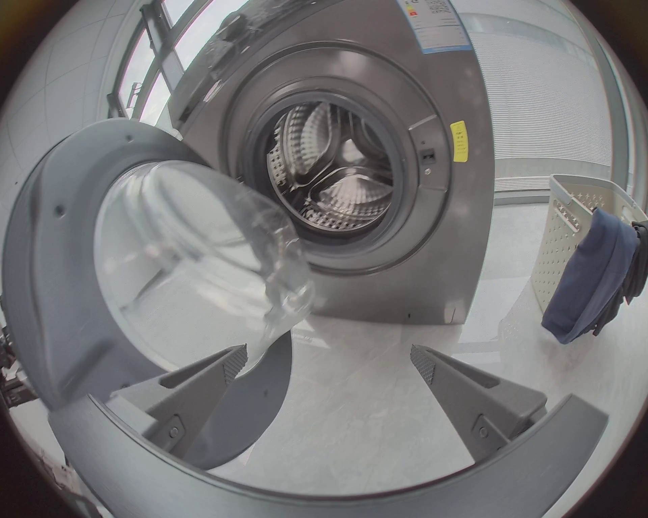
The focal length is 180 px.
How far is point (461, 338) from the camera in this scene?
1.284 feet

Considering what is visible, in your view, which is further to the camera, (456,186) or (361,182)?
(361,182)

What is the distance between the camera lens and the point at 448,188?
8.64 inches

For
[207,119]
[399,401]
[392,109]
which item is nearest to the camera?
[392,109]

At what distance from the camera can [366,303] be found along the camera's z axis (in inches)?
19.00

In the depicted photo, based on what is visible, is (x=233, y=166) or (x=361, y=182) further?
(x=361, y=182)

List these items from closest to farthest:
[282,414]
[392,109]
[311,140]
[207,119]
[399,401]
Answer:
[392,109] < [207,119] < [399,401] < [282,414] < [311,140]

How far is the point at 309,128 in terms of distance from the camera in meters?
0.501

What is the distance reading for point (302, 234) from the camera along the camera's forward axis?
1.430 feet

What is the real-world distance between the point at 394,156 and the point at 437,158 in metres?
0.063

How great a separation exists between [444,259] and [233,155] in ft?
1.589

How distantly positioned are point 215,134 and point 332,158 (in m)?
0.357

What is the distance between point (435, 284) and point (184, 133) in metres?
0.697

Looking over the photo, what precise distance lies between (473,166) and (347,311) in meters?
0.494

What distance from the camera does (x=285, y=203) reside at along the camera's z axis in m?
0.450

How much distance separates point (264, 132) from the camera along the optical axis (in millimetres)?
272

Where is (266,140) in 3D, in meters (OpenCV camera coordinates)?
(-0.114, -0.235, 0.297)

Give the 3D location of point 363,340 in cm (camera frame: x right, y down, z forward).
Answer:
(12.5, 26.1, 52.2)

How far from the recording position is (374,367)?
44.1 centimetres

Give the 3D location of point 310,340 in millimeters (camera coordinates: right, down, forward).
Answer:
(-50, 293, 597)

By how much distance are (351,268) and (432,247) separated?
0.616 feet

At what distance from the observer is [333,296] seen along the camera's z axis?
1.706 feet

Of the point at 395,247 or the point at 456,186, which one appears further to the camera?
the point at 395,247
